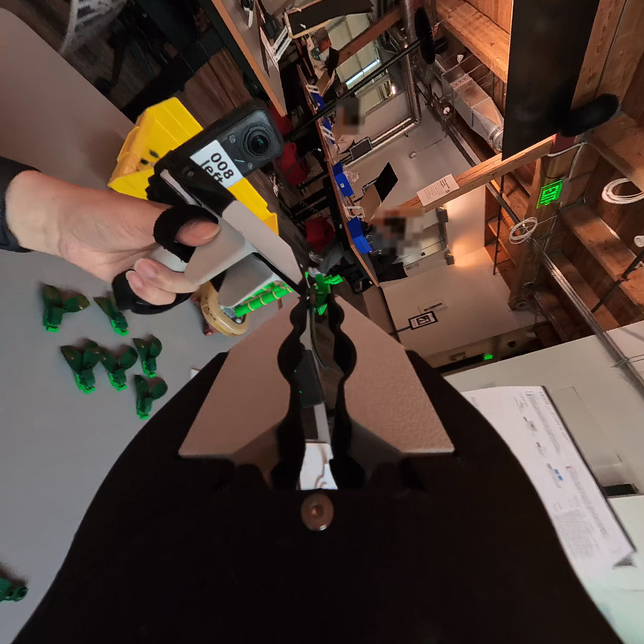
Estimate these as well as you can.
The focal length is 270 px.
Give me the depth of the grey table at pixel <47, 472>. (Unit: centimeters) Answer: Estimated at 24.1 centimetres.
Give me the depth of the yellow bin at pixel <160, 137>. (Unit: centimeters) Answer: Estimated at 49.7 centimetres.
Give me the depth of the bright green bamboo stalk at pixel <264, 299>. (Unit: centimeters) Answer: Estimated at 45.0 centimetres.
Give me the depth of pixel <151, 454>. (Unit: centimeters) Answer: Estimated at 6.3 centimetres.
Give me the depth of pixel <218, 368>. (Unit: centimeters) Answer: Estimated at 8.8 centimetres.
